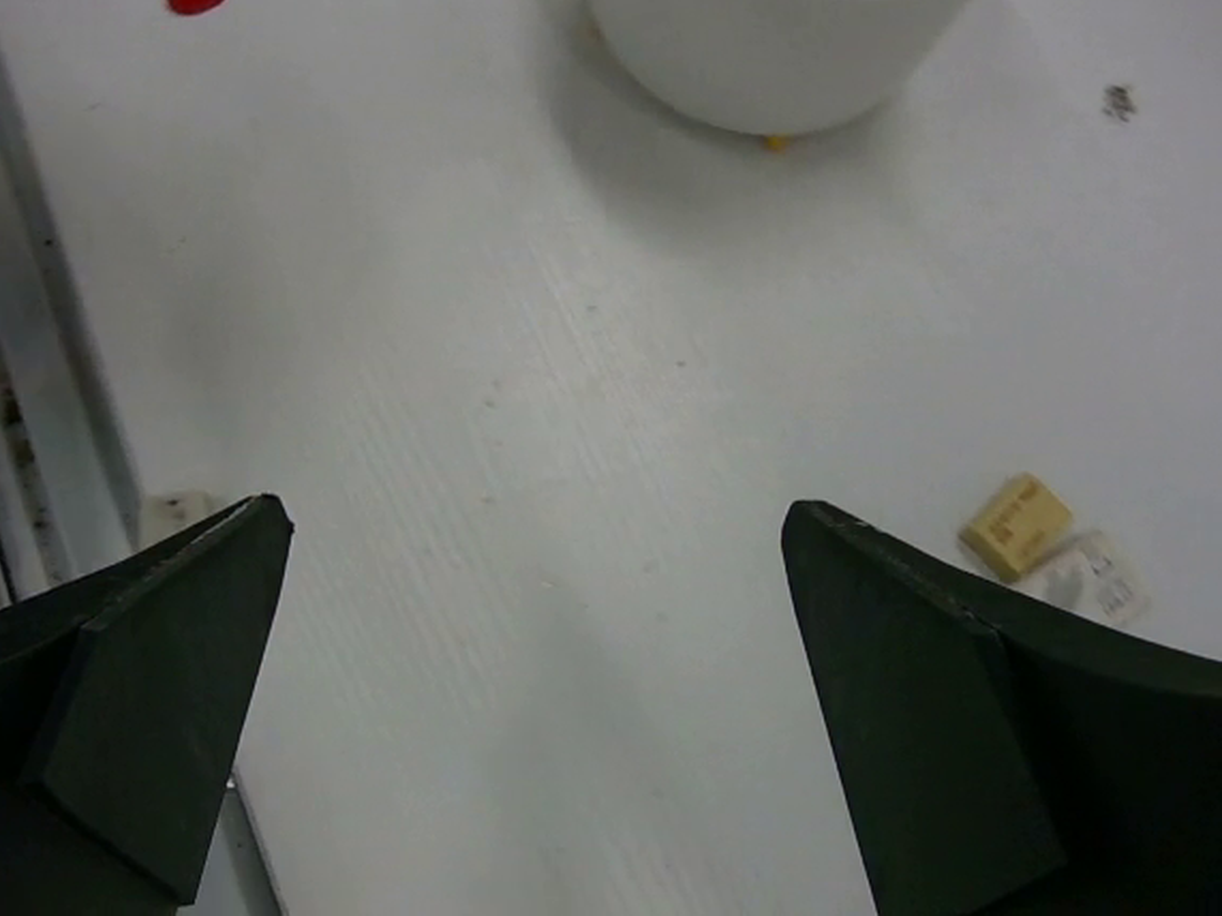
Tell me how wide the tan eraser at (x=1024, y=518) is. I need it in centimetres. Somewhere near 3.5 cm.
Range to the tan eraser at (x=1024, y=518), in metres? 0.292 m or so.
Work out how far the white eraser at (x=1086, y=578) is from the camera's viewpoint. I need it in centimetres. Roughly 28.4 cm from the viewpoint.
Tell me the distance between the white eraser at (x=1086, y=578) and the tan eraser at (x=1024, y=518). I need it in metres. Estimated: 0.027 m.
